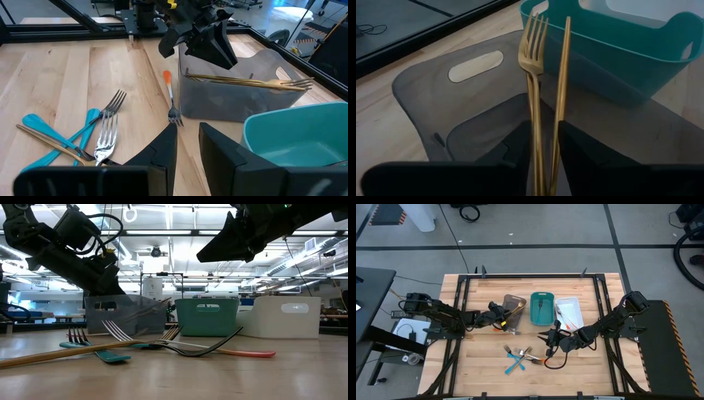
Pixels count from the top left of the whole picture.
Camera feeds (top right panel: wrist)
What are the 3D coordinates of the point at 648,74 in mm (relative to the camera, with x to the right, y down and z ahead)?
(112, -24, 167)

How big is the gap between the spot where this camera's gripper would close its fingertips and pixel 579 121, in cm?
10.5

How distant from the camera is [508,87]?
23.7 centimetres

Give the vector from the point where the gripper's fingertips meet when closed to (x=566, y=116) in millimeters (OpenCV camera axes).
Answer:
(32, 1, 98)

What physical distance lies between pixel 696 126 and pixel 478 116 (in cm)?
25.6

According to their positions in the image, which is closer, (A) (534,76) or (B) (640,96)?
(A) (534,76)

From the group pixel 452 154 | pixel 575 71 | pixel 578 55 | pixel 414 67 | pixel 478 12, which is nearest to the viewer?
pixel 452 154

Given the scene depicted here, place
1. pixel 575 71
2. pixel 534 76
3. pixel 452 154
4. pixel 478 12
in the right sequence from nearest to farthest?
pixel 534 76 < pixel 452 154 < pixel 575 71 < pixel 478 12

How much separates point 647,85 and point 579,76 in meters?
0.073

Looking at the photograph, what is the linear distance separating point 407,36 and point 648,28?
1.215ft

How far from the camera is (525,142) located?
75 mm

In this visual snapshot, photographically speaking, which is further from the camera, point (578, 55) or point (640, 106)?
point (640, 106)

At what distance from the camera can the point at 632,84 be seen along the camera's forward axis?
0.607 feet

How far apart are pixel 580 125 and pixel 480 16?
0.319 meters

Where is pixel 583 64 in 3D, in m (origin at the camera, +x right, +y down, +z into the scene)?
(0.060, -0.041, 0.203)

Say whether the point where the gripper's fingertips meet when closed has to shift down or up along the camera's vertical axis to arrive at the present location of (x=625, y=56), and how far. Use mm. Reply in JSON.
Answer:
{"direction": "up", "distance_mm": 59}

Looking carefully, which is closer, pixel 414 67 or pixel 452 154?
pixel 452 154

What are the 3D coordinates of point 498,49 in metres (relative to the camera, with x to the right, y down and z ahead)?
(-0.056, -0.085, 0.299)

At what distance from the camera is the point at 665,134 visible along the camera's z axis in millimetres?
195

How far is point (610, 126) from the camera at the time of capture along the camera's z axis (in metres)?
0.200

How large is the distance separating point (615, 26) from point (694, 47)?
125mm

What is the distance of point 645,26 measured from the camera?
259mm

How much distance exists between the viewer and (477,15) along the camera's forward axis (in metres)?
0.370

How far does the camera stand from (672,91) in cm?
24.4

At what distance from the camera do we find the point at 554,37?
0.199 meters

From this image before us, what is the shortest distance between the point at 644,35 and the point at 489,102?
0.249 metres

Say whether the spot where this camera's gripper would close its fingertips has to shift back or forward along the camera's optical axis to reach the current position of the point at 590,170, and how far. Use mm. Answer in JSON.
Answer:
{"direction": "back", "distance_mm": 46}
